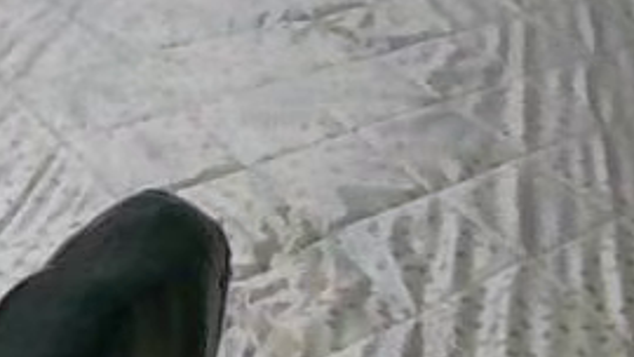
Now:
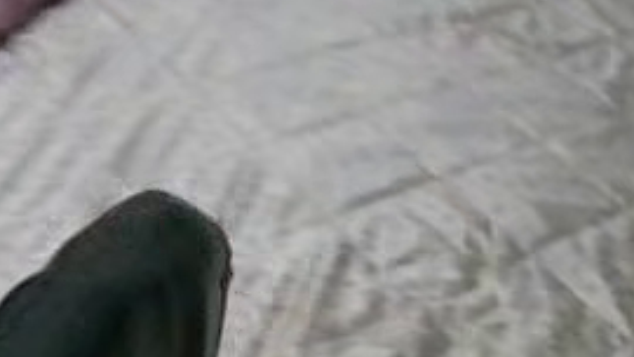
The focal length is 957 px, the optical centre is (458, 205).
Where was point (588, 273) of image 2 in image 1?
[378, 251]
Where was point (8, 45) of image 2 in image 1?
out of view
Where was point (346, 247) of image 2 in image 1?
hidden
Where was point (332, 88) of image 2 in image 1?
[153, 85]
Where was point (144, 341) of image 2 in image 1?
on the gripper
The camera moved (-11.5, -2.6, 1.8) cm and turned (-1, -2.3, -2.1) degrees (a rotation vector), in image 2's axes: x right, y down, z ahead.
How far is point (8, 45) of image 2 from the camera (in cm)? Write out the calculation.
Same point in image 1: out of view, so can't triangulate
Depth ~ 78.2 cm
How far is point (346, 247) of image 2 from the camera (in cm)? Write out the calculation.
Same point in image 1: hidden, so can't triangulate
Depth ~ 63.7 cm
